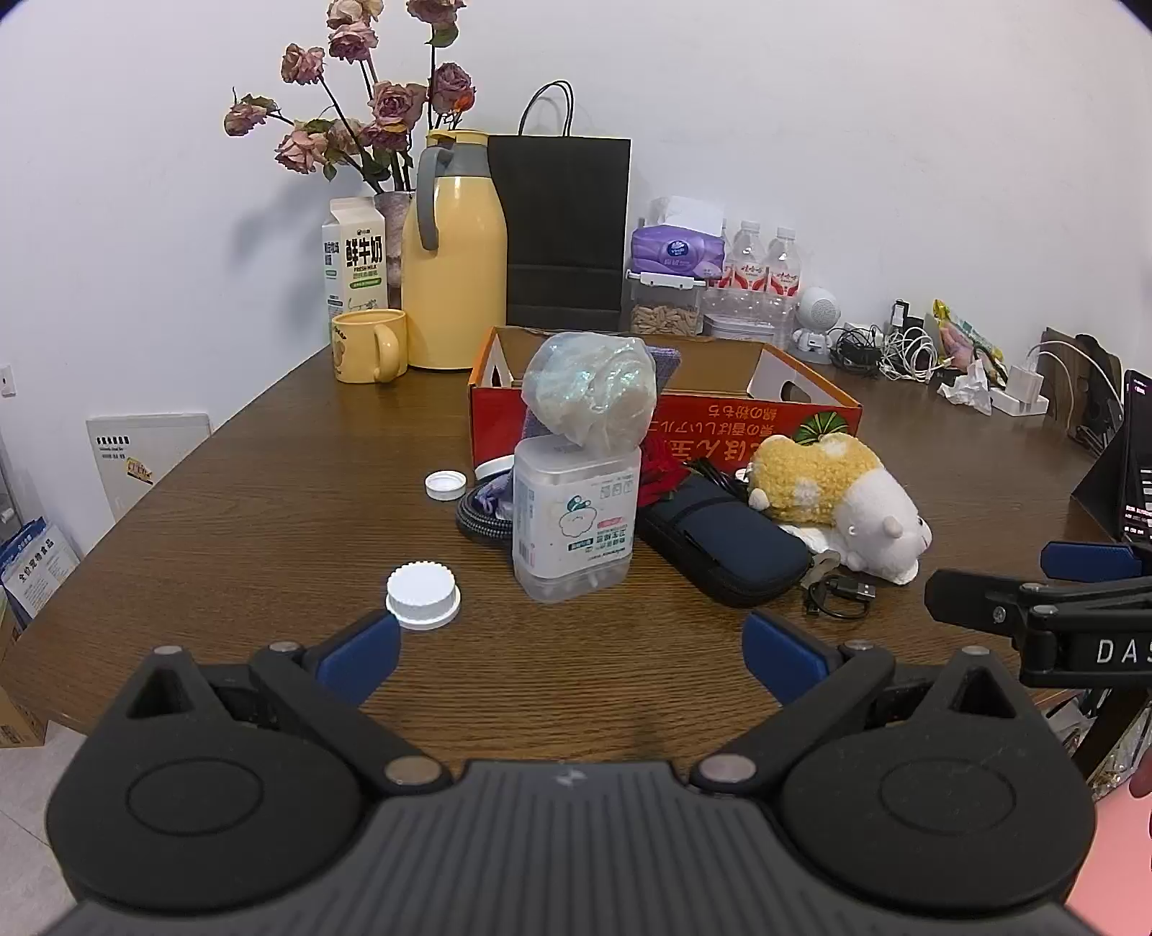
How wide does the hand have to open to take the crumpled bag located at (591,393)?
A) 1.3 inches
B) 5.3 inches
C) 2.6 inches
C) 2.6 inches
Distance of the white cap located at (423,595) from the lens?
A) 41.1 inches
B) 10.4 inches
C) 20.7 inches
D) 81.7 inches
B) 10.4 inches
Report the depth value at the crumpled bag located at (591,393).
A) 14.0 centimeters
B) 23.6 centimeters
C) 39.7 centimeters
B) 23.6 centimeters
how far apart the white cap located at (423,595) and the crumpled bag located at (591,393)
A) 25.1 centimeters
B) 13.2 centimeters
B) 13.2 centimeters
